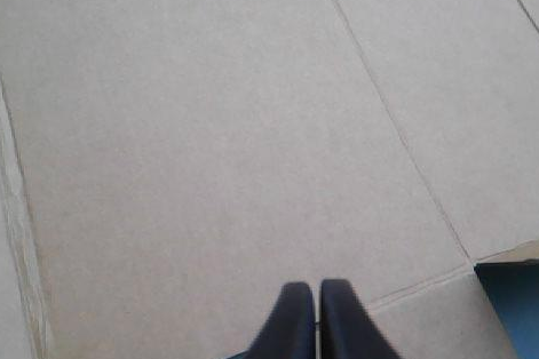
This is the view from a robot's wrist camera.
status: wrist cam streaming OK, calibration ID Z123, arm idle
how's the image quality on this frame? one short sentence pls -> The light is soft and even, but the image is a bit blurry, especially at the gripper tips.
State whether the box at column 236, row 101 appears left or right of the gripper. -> left
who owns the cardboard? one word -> Unknown
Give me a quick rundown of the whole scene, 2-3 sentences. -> A plain beige-brown cardboard surface with fold lines fills most of the view. Two dark gripper fingers poke in from the bottom edge, close together. There's a patch of dark teal in the bottom right corner, past the cardboard's edge.
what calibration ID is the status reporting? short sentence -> The calibration ID is Z123.
